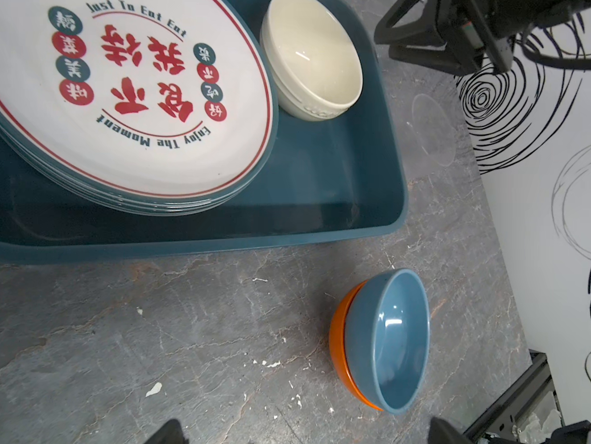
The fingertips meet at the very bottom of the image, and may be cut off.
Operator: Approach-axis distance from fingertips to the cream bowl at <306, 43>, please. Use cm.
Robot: 33 centimeters from the fingertips.
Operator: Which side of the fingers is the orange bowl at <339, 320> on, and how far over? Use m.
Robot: Looks like 0.03 meters to the right.
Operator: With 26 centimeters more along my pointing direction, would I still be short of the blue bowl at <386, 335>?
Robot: nope
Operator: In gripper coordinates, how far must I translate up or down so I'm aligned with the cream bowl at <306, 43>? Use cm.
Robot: Shift 14 centimeters up.
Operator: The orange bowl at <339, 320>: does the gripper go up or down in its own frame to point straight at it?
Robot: Move the gripper down.
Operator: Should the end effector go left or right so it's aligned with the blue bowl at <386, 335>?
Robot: Confirmed: right.
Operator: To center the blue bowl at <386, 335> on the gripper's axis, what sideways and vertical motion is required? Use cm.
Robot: Move 8 centimeters to the right and 12 centimeters down.
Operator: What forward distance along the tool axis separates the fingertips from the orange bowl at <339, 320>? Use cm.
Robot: About 15 centimeters.
